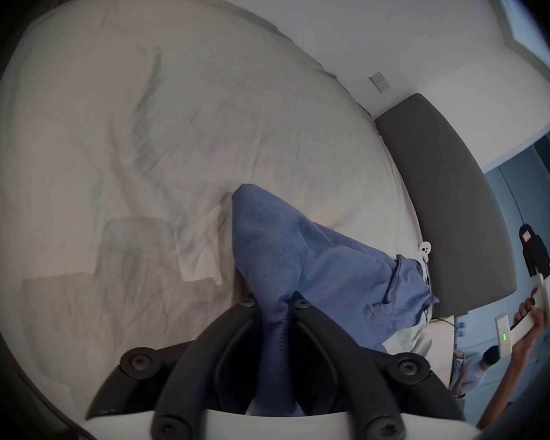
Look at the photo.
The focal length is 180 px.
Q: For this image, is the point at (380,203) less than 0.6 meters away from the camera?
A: Yep.
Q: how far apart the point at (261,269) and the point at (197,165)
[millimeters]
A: Straight line: 97 millimeters.
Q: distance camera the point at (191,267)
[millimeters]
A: About 108 millimeters from the camera.
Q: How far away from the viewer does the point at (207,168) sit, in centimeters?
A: I'd estimate 13.9 centimeters.
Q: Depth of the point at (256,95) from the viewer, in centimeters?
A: The depth is 22.6 centimeters.
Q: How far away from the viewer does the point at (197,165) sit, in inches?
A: Approximately 5.3 inches.
